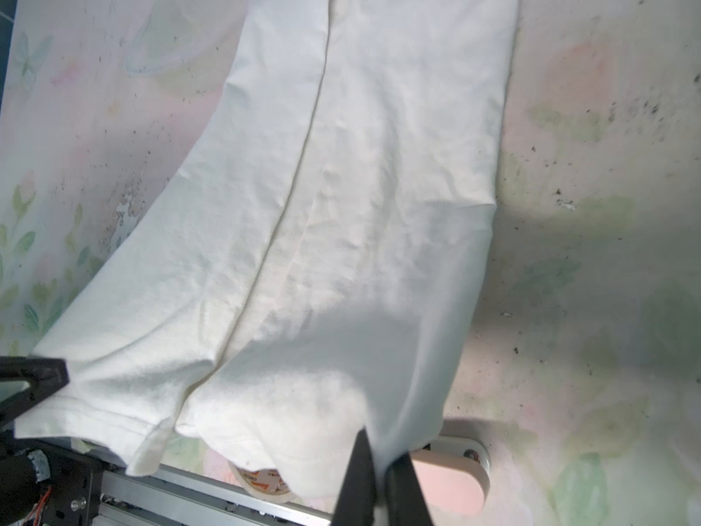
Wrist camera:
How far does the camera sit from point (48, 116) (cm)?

46.5 cm.

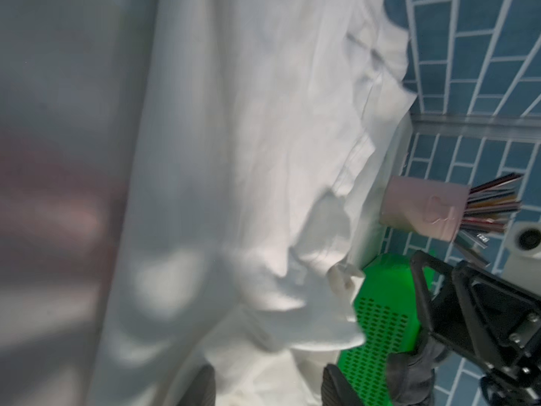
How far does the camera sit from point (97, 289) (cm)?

7.4 cm.

